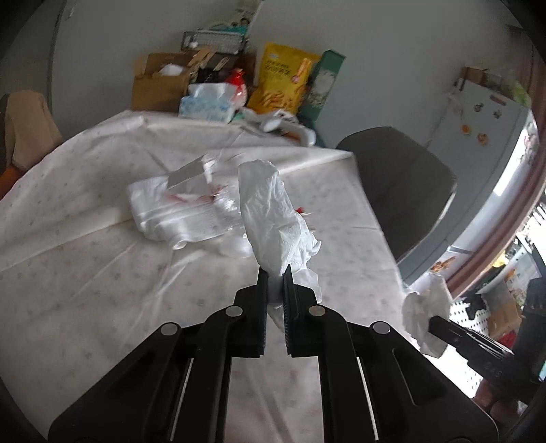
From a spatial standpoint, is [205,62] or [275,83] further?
[275,83]

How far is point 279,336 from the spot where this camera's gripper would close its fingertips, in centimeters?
8.3

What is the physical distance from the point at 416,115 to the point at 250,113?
37.23 inches

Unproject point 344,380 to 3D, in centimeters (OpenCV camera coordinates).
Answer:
(2.0, 4.4, 4.2)

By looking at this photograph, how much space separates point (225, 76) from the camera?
2.346ft

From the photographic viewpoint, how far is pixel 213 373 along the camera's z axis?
0.150ft

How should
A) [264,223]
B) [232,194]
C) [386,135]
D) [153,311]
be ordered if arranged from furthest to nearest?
1. [386,135]
2. [232,194]
3. [153,311]
4. [264,223]

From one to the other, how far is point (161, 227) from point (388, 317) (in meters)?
0.285

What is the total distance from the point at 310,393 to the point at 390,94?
3.921 ft

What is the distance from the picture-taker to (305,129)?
0.530 m

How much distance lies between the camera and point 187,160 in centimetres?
32.9

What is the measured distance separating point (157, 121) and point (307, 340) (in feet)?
1.678

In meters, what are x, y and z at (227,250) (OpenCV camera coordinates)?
(-0.047, 0.034, 0.214)

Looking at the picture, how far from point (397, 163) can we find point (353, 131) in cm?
44.8

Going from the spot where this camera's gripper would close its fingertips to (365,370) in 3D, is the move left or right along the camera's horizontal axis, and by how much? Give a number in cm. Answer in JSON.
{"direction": "right", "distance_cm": 3.4}

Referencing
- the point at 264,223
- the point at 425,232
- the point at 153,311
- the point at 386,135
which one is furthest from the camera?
the point at 386,135

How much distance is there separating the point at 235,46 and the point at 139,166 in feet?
2.266

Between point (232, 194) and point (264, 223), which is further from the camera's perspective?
point (232, 194)

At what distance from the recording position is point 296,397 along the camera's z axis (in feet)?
0.419

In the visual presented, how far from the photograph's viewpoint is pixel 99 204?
203 millimetres

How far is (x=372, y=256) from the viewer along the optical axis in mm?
291

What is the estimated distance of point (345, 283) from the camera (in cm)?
23.8

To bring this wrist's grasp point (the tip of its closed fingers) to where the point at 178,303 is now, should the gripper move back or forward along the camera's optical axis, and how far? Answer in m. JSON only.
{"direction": "forward", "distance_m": 0.033}

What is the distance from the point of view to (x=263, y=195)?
11.9cm

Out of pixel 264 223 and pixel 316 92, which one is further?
pixel 316 92

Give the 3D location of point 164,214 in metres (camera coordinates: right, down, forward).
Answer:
(-0.115, -0.004, 0.203)

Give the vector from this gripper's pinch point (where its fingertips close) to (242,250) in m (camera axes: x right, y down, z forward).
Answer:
(-0.031, -0.001, 0.084)
